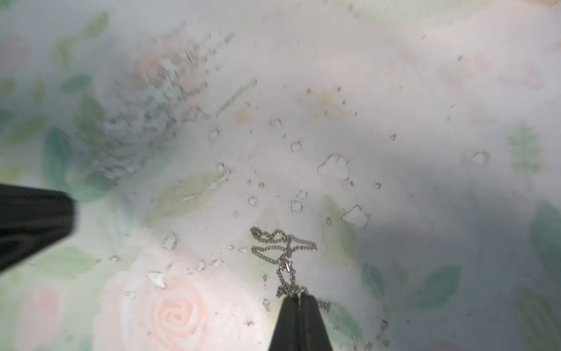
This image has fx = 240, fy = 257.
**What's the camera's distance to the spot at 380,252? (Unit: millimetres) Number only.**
155

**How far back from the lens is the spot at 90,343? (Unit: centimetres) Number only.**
17.0

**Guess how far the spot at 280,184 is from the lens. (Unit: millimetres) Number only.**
172

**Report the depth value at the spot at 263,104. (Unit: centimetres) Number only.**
18.5

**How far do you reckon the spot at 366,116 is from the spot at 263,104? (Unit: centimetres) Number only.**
7.8

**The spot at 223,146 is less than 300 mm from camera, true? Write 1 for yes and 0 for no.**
1

